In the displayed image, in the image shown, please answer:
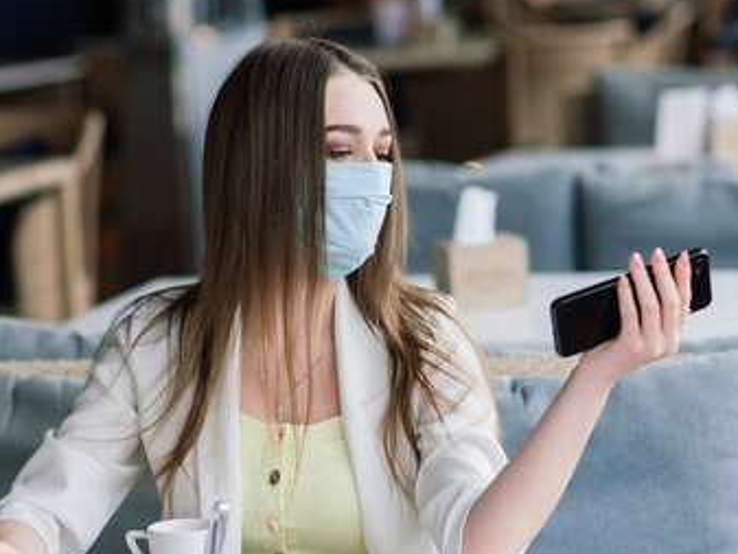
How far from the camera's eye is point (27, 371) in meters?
2.84

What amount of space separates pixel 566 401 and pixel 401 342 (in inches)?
10.6

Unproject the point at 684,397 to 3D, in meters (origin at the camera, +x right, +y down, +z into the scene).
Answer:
(0.37, 0.14, 2.62)

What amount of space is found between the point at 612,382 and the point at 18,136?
4758 millimetres

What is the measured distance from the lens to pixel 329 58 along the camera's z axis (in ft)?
7.17

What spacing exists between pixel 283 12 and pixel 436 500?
1279 cm

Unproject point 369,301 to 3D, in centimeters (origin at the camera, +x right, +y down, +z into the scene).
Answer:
(0, 2, 223)

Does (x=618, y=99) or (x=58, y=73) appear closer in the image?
(x=618, y=99)

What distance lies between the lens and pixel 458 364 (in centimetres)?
223

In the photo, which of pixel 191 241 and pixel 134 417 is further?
pixel 191 241

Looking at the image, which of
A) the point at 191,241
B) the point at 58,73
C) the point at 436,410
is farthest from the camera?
the point at 58,73

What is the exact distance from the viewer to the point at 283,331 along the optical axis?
2231 millimetres

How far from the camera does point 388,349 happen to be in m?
2.22

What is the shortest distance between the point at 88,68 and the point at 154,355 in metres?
6.96

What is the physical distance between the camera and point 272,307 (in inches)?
87.6

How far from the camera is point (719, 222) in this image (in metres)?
4.30

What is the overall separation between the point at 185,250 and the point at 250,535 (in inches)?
214

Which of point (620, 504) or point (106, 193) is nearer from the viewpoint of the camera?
point (620, 504)

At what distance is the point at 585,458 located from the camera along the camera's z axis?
264 centimetres

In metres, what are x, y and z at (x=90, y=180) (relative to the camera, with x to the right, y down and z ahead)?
(-0.81, -0.28, 6.54)

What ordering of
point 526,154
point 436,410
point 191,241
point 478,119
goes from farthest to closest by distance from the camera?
point 478,119, point 191,241, point 526,154, point 436,410

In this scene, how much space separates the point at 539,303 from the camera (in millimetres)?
3751

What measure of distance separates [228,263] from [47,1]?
35.2ft
